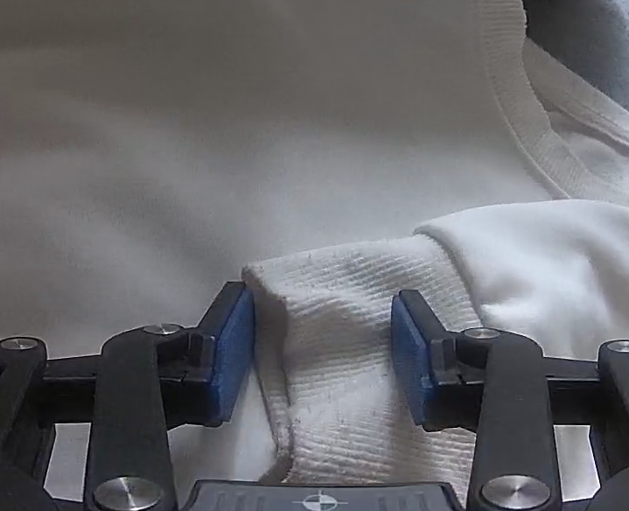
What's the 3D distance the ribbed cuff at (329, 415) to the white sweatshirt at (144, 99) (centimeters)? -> 9.6 centimetres.
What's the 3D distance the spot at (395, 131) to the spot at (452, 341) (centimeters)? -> 10.9 centimetres.
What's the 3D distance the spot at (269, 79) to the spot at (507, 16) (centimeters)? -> 9.3 centimetres.
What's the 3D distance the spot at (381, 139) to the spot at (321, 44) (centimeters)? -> 3.5 centimetres.
